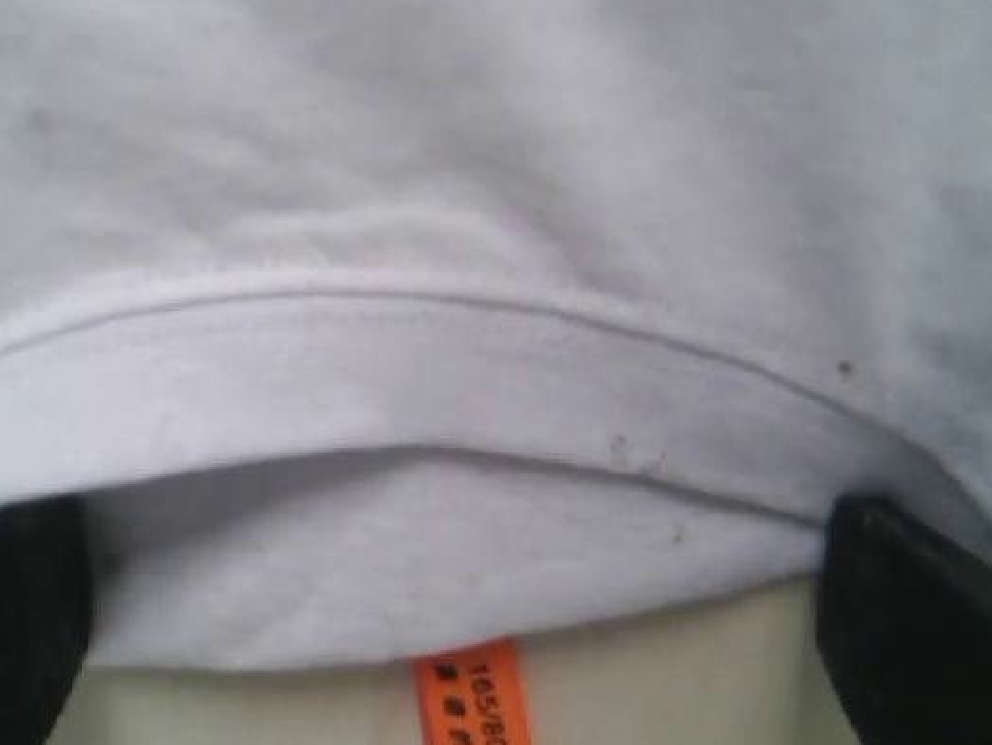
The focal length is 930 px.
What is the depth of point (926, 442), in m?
0.107
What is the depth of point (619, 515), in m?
0.111
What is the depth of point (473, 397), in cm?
10.0
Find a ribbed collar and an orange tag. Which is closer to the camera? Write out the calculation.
Ribbed collar: pixel (419, 380), depth ≈ 9.9 cm
Orange tag: pixel (478, 740), depth ≈ 11.9 cm
Compare the depths: 9.9 < 11.9
Closer: ribbed collar
